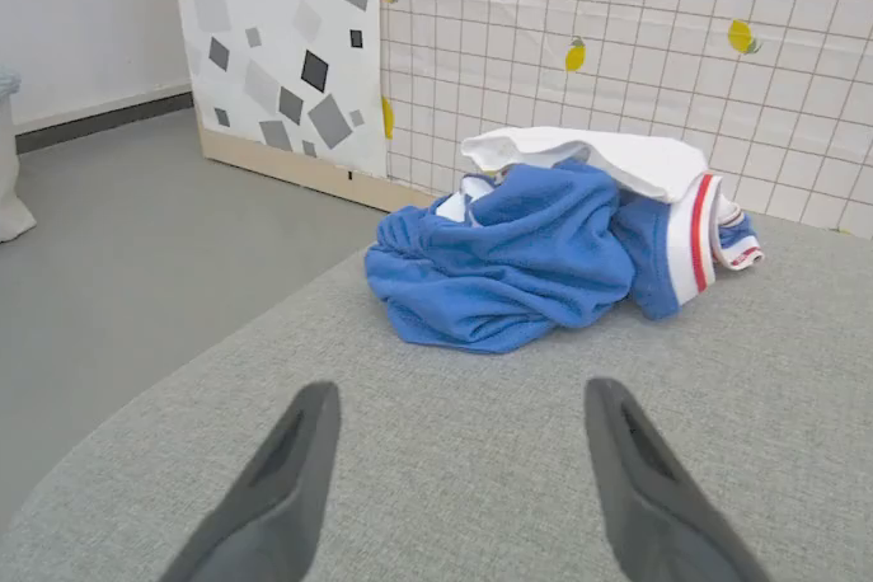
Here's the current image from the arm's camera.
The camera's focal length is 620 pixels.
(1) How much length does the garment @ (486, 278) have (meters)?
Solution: ~0.121 m
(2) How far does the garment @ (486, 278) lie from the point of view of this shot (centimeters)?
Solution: ~30.9 cm
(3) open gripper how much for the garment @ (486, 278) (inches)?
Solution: ~3.2 in
